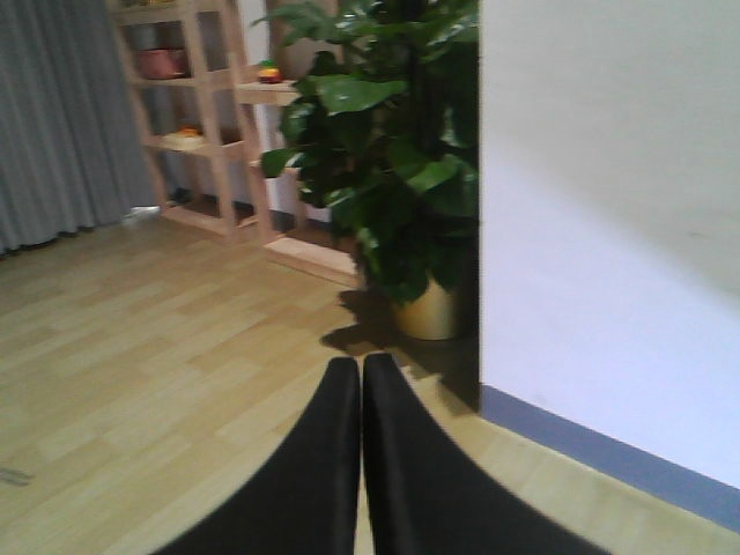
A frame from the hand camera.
the spot at pixel 360,89 range from camera: 141 cm.
the spot at pixel 53,467 camera range: 148 cm.
farther from lens, the spot at pixel 34,153 or the spot at pixel 509,23: The spot at pixel 34,153.
